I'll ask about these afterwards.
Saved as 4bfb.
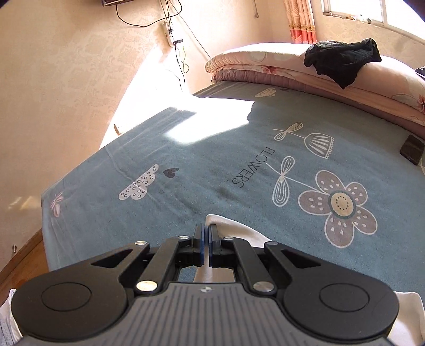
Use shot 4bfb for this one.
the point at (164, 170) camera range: 500 millimeters
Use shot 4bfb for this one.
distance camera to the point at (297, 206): 344 millimeters
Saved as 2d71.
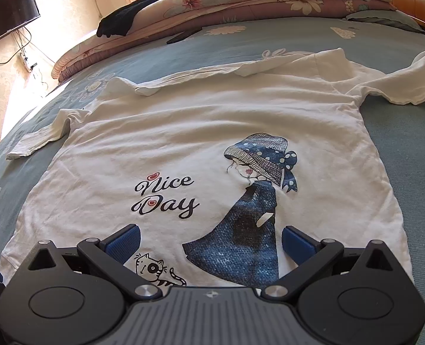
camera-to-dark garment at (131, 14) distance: 780 millimeters
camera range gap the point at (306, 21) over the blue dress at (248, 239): 436 millimeters
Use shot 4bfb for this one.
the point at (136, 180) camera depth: 502 millimeters
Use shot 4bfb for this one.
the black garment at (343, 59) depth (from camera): 432 millimeters
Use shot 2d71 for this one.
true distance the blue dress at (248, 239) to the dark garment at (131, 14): 1085 millimeters
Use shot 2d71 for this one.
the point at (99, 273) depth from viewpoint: 69 millimeters
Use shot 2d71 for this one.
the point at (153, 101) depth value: 359 millimeters
